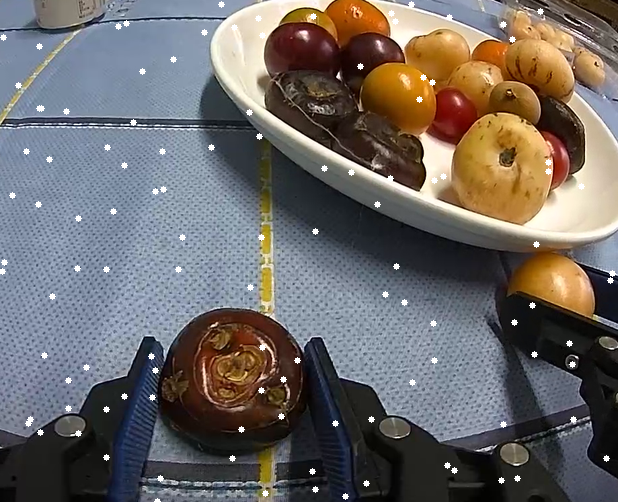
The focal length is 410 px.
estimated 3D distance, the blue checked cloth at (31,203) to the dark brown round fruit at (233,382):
12.5 centimetres
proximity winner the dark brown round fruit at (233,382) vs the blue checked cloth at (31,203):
the dark brown round fruit
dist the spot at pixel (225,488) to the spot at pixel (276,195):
11.8 centimetres
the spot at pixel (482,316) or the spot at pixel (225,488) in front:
the spot at pixel (225,488)
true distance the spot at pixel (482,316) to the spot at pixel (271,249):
8.9 centimetres
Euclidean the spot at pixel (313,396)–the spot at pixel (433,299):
7.2 centimetres
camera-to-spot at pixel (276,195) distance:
17.6 centimetres
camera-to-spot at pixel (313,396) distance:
10.4 centimetres
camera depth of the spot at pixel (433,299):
15.5 centimetres
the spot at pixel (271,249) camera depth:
15.7 centimetres
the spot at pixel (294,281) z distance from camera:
15.0 centimetres
